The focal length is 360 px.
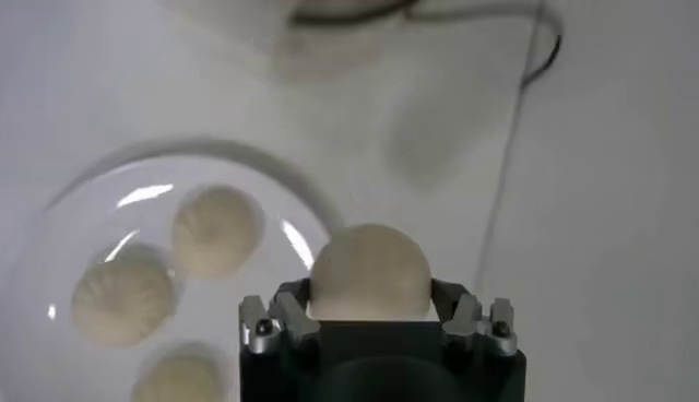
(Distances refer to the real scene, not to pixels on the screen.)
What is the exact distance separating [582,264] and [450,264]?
0.599 ft

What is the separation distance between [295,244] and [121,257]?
185 mm

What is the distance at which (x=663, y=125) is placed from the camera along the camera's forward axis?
43.9 centimetres

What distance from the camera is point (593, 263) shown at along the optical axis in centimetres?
49.3

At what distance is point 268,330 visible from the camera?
149 millimetres

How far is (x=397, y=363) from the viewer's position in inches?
5.29

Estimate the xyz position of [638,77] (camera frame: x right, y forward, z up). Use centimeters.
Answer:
(35.0, 43.6, 15.4)

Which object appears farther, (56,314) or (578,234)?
(578,234)

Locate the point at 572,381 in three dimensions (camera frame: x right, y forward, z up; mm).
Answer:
(297, 479, -242)

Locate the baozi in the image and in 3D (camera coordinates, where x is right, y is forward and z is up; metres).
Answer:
(369, 273), at (0.010, 0.214, -0.042)

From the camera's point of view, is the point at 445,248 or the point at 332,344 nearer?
the point at 332,344

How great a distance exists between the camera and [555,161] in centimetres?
46.0

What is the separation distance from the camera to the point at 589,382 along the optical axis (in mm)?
489

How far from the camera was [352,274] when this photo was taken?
21.5 cm

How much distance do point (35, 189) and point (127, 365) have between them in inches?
8.11

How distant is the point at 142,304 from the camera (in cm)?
38.5

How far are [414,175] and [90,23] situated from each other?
40.4 cm

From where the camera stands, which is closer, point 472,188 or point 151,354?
point 151,354
